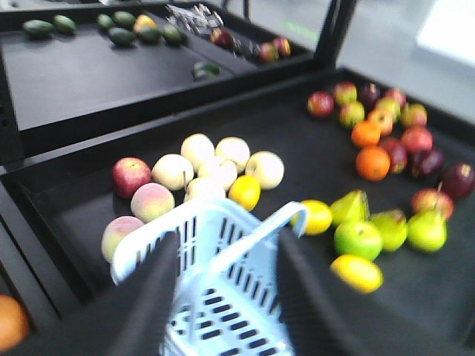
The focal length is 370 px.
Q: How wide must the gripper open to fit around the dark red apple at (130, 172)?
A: 0.081 m.
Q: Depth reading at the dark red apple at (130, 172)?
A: 0.727 m.
